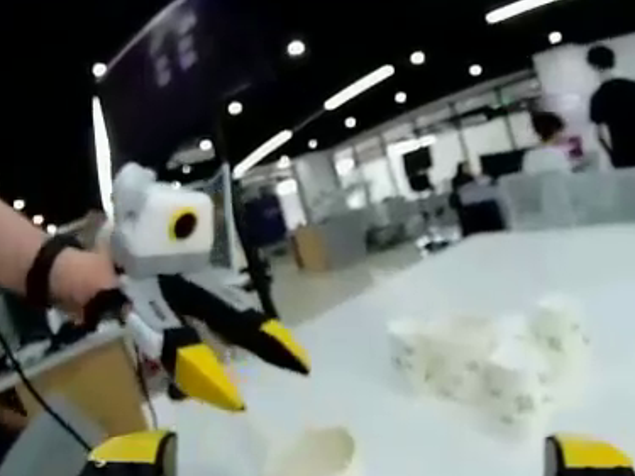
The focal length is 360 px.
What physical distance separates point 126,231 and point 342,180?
545.4 cm

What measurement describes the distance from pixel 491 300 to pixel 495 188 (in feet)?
13.277

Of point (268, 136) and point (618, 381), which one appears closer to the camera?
point (618, 381)

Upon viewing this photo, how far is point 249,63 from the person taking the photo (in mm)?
653

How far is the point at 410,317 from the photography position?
0.666 metres

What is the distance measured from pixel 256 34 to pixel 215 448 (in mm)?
719

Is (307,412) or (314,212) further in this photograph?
(314,212)

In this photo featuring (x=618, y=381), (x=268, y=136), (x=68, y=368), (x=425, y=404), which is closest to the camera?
(x=618, y=381)

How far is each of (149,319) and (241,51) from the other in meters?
0.616

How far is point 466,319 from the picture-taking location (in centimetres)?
37.6

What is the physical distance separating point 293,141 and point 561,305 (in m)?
5.562

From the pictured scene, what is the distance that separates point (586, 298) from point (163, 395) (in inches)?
31.68

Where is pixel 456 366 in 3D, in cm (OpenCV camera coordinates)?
(14.6, 13.5, 34.1)

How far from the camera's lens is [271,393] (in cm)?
51.9

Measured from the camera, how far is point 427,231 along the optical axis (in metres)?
5.214

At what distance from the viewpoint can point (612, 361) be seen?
0.289 metres

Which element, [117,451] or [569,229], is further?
[569,229]

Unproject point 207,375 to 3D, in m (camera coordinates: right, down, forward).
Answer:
(-0.067, 0.079, 0.194)

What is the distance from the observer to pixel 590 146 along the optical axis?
2.368 m

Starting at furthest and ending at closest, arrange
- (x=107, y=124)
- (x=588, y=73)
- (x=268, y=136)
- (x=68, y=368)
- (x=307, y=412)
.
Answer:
(x=268, y=136) → (x=588, y=73) → (x=68, y=368) → (x=107, y=124) → (x=307, y=412)

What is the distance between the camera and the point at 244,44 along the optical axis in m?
0.648

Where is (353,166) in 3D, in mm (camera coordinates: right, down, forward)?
(540, -1119, 5527)

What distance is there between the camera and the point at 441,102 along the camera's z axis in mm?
5132
